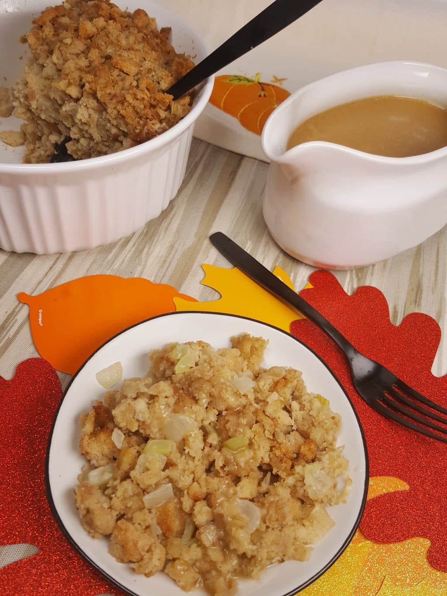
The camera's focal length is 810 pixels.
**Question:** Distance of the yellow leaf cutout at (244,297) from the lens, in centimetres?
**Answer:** 42.0 centimeters, roughly.

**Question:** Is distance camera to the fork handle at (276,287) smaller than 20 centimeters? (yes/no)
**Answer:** No

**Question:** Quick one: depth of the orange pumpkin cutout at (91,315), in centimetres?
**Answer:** 40.0 centimeters or so.

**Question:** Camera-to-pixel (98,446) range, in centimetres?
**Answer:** 33.6 centimeters, roughly.

